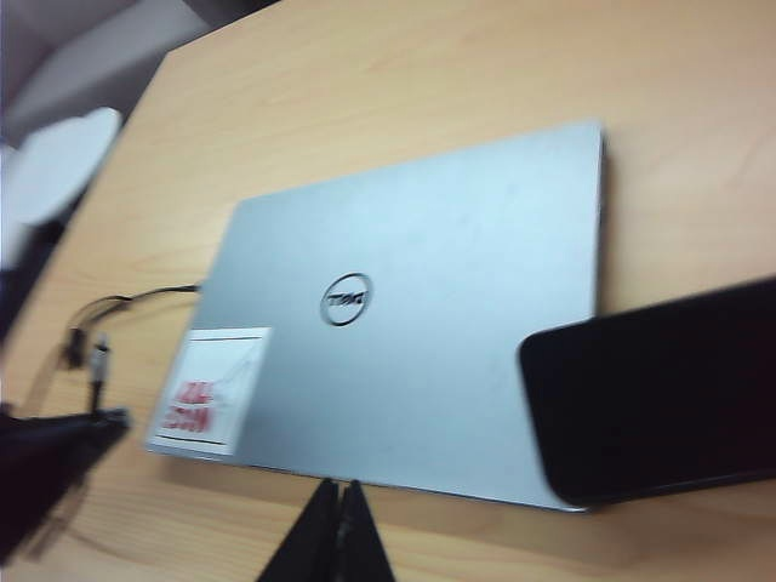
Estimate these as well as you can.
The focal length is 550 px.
**Question:** After rotating this photo by 360 degrees, is the Dell logo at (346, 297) to the right or left of the black phone?
**Answer:** left

**Question:** Seen from the camera, which direction should I sweep my arm to get from the Dell logo over to the black phone: right or left?
**Answer:** right

**Question:** By the rule that equal-sized things look smaller with distance, which of two equal-sized objects at these positions would seem largest, the black phone or the Dell logo?
**Answer:** the black phone

